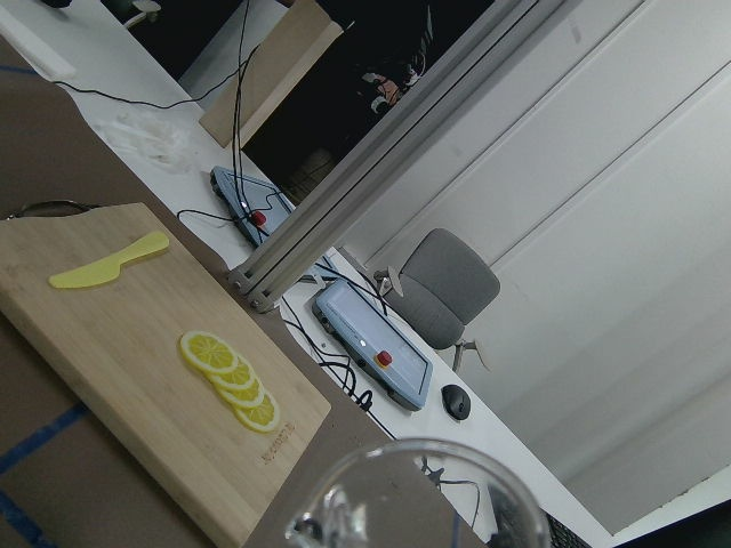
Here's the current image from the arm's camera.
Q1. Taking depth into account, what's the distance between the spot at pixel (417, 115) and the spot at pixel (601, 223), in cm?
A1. 206.6cm

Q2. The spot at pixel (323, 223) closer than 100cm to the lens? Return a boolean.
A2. true

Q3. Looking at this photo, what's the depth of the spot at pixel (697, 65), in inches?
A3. 84.6in

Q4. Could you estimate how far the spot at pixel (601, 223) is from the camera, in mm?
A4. 2380mm

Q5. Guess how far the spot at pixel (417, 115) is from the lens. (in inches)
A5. 22.6in

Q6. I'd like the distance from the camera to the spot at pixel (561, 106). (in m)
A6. 2.288m

